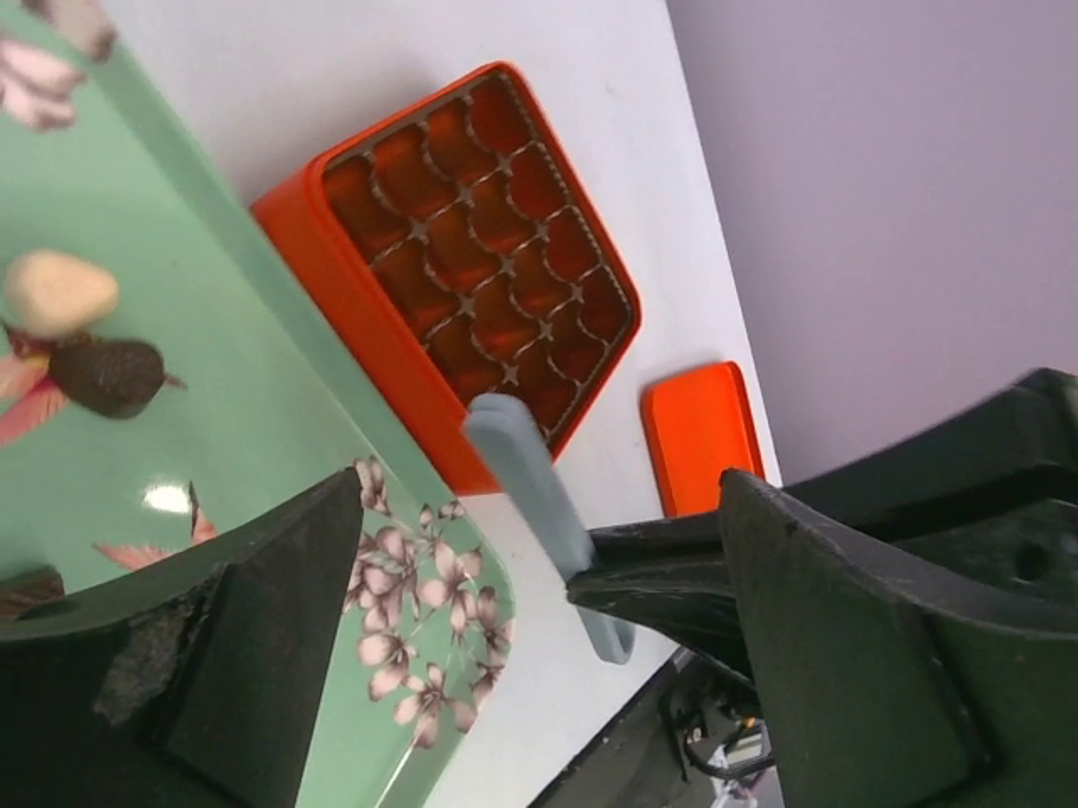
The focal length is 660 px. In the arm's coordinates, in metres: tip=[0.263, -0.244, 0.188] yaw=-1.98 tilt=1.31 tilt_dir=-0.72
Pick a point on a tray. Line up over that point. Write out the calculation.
Tray: at (447, 228)
Going straight down, the gripper lands at: (520, 489)
Error right in the image ≈ 0.081 m, ignoring height (the point only appears left of the landing spot because of the viewpoint)
Error up in the image ≈ 0.158 m
Image right, in the arm's axes = (cos(yaw), sin(yaw)) = (cos(-1.98), sin(-1.98)) = (-0.398, -0.917)
Image up, in the arm's axes = (-sin(yaw), cos(yaw)) = (0.917, -0.398)
Move = error right · image right + error up · image up = 0.081 · (-0.398, -0.917) + 0.158 · (0.917, -0.398) = (0.113, -0.137) m
Goal = tip + move = (0.263, -0.244) + (0.113, -0.137) = (0.376, -0.381) m
Length of the move = √(0.113² + (-0.137)²) = 0.178 m
Lined up to begin with (within 0.02 m)? 0.178 ≥ 0.02, so no
